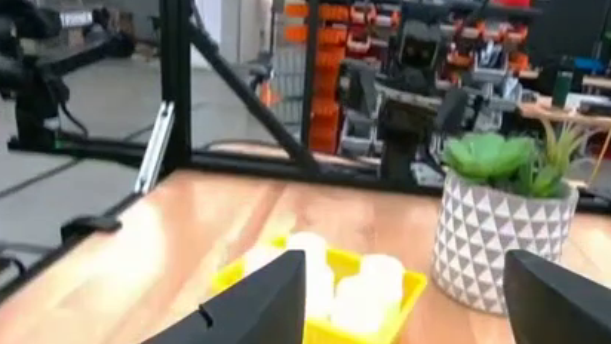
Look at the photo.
The camera is separated from point (420, 189) by 76.0 centimeters.
By my estimate, point (193, 282) is 48.5 centimeters from the camera.
The camera is separated from point (251, 200) by 70.0 centimeters.
